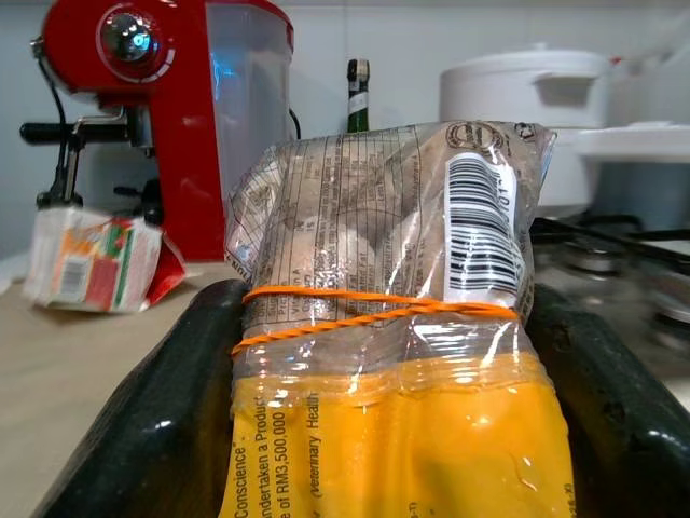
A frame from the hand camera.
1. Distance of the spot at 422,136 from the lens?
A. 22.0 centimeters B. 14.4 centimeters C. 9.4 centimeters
C.
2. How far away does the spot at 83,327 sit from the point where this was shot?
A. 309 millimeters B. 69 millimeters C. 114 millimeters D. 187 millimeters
A.
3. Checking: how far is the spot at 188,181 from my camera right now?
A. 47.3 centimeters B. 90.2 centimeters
A.
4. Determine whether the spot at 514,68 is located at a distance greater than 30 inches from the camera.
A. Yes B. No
B.
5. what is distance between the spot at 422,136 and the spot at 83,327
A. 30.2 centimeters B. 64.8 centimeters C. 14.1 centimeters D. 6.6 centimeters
A.
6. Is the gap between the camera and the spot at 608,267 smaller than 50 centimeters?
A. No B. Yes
B.
